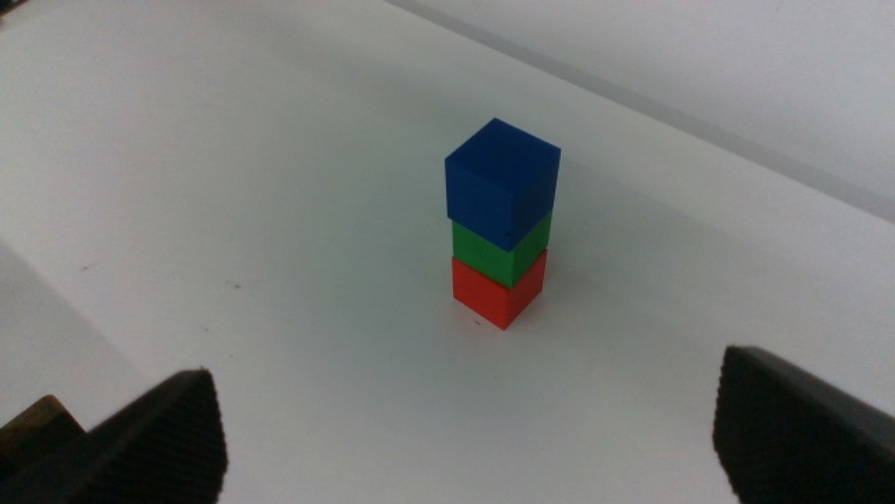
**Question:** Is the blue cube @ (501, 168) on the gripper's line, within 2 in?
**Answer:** Yep

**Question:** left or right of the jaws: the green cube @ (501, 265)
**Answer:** right

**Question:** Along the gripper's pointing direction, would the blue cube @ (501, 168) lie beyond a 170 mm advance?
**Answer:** Yep

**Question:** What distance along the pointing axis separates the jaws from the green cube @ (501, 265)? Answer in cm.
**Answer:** 28.2

